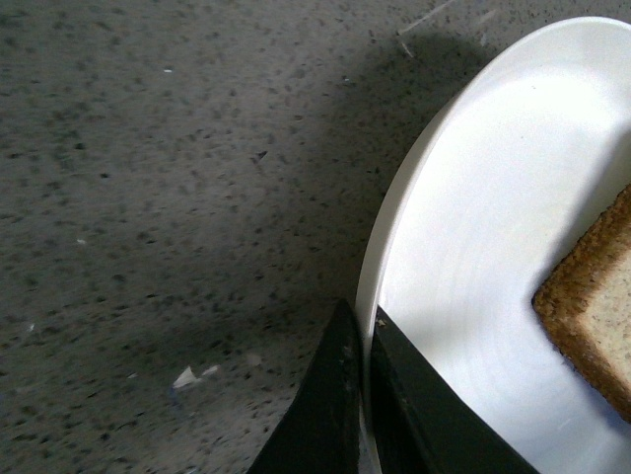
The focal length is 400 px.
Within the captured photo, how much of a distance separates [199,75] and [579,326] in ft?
0.494

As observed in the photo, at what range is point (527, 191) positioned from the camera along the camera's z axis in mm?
140

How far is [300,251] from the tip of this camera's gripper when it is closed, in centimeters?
3.0

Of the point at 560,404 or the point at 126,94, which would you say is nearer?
the point at 126,94

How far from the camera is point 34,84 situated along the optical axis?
89mm

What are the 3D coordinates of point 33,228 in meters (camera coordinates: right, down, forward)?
(-0.065, -0.003, 0.090)

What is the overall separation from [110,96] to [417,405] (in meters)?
0.098

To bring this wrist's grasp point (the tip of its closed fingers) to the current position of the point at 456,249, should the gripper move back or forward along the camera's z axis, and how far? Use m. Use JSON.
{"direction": "forward", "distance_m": 0.024}

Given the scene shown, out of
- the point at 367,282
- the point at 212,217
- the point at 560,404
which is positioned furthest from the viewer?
the point at 560,404

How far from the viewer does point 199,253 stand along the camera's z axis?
10.9 centimetres

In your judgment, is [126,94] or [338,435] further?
[126,94]

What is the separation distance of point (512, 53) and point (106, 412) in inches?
5.50

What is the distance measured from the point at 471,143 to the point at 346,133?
40 millimetres

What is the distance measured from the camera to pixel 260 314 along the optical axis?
0.118m

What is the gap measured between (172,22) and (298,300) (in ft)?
0.280

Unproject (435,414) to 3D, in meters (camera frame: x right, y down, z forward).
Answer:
(0.020, 0.028, 0.064)

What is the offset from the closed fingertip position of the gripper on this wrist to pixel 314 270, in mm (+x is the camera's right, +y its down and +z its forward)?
(-11, -10, 23)

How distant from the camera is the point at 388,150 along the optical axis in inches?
5.41

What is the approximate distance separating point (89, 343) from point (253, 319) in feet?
0.141

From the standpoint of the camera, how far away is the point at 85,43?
94 mm

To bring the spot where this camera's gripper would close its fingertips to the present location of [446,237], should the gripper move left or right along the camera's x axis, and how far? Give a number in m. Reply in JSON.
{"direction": "right", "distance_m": 0.031}

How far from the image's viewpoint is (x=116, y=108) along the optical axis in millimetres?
98

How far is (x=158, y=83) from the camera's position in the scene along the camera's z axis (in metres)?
0.102

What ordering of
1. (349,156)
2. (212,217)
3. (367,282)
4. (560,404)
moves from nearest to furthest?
(367,282) < (212,217) < (349,156) < (560,404)

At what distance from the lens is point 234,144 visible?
0.369 feet

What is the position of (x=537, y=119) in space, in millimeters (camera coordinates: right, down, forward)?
(78, -43, 137)

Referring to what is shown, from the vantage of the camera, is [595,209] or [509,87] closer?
[509,87]
